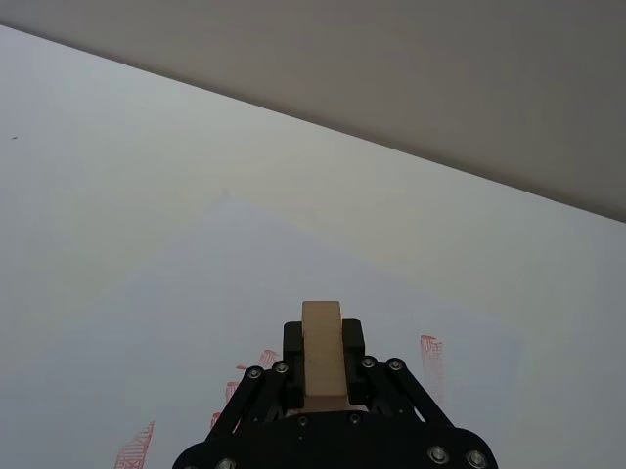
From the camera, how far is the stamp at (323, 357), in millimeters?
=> Approximately 155 millimeters.
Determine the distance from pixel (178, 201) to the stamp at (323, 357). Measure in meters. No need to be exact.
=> Approximately 0.15 meters.
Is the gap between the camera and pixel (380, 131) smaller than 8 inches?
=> No.
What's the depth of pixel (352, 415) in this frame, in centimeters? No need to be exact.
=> Approximately 11 centimeters.
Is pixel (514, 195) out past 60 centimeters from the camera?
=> No.
